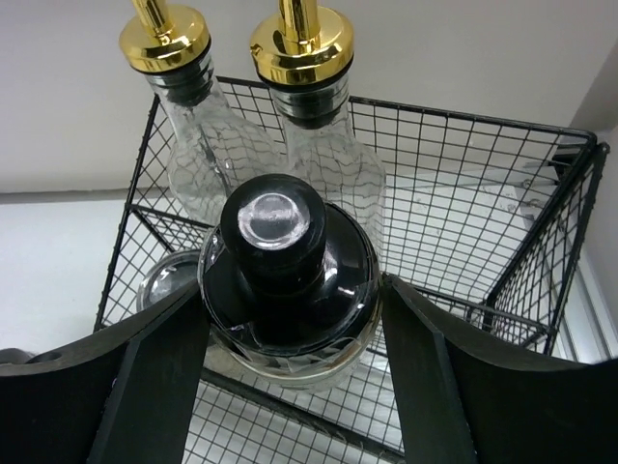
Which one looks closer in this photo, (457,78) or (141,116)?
(457,78)

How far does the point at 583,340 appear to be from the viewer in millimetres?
365

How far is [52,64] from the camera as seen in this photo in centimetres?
38.4

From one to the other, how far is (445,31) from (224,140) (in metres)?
0.258

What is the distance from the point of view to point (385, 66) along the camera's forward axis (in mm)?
372

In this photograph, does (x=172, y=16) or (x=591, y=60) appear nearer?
(x=172, y=16)

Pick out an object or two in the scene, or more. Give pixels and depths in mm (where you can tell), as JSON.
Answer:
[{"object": "round grey-topped jar", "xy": [165, 284], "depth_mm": 236}, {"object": "squat black-capped glass jar", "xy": [288, 280]}, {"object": "black wire rack", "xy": [555, 233]}]

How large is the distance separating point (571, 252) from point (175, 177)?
0.660 feet

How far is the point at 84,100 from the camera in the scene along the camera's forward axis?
419 mm

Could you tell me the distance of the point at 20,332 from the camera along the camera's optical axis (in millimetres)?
429

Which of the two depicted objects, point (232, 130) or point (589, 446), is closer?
point (589, 446)

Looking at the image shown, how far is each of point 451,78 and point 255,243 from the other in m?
0.369

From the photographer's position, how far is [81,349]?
7.4 centimetres

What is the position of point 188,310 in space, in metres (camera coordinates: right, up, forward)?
(-0.035, -0.022, 0.109)

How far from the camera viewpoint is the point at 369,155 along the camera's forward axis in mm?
183

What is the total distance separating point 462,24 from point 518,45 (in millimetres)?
60

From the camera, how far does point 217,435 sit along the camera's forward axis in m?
0.106

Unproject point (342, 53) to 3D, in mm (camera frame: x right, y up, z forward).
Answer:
(10, 58, 121)
